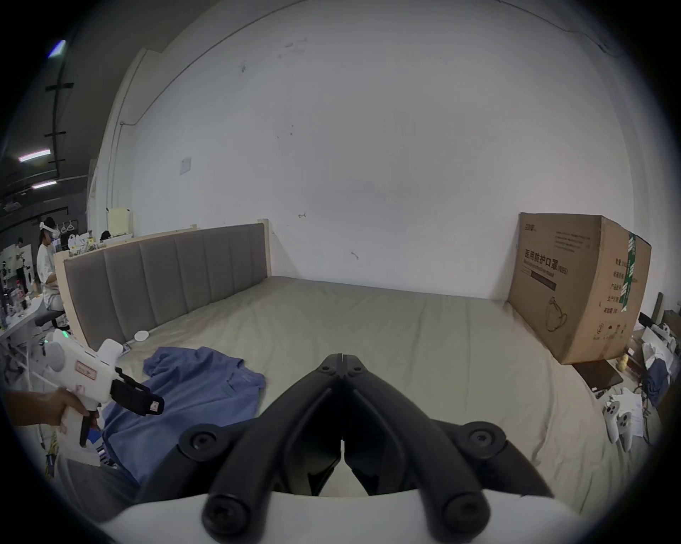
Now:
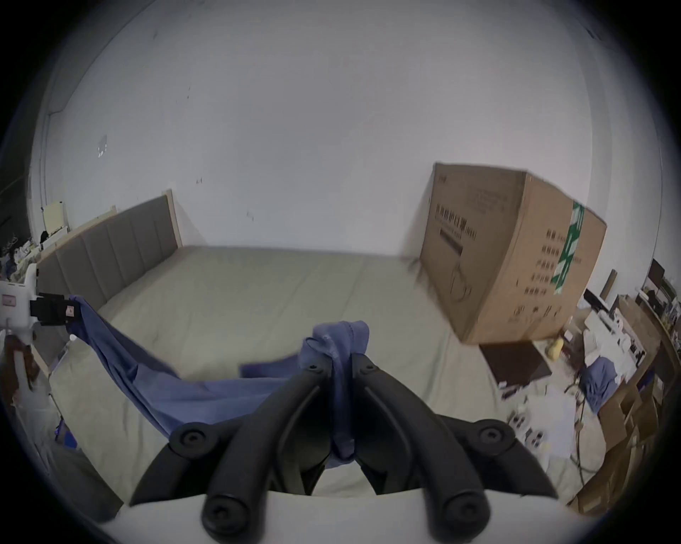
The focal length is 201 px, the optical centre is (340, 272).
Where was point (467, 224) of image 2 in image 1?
[558, 263]
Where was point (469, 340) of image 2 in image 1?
[566, 360]
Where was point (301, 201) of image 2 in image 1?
[408, 244]
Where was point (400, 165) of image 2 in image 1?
[493, 215]
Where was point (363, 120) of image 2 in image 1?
[462, 173]
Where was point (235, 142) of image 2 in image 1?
[344, 182]
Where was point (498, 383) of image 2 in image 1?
[591, 388]
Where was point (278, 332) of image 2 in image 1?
[421, 359]
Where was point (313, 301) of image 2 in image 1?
[439, 335]
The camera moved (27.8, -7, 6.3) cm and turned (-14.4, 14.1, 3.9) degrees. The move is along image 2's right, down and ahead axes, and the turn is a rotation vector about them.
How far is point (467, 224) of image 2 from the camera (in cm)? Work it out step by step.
In image 1: (558, 263)
Lens distortion: too large to triangulate
Depth by eye ≈ 55.2 cm
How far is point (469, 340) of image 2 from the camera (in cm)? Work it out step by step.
In image 1: (566, 360)
Lens distortion: too large to triangulate
Depth by eye ≈ 50.0 cm
